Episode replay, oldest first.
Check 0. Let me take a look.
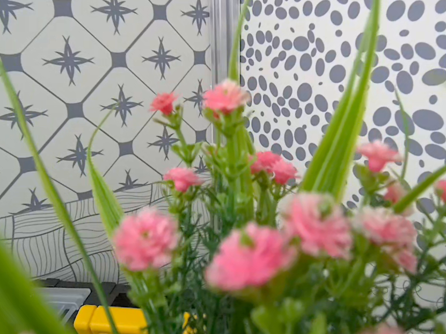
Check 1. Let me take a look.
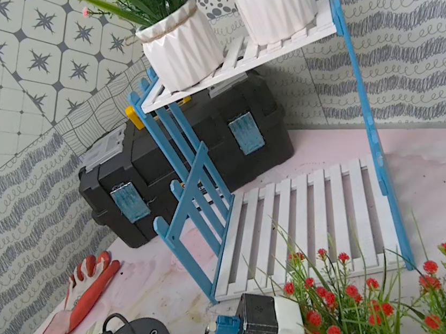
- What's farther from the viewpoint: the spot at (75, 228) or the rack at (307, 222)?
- The spot at (75, 228).
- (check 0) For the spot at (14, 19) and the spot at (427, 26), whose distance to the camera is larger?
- The spot at (14, 19).
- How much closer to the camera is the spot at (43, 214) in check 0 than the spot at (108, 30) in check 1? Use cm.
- 39 centimetres.
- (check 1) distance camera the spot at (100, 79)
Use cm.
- About 86 centimetres.
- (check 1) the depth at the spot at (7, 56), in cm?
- About 73 centimetres.
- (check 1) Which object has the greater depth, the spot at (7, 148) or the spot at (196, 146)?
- The spot at (7, 148).
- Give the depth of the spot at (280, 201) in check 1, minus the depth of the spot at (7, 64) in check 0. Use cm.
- 21 centimetres.
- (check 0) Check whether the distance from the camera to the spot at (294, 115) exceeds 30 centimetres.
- Yep.
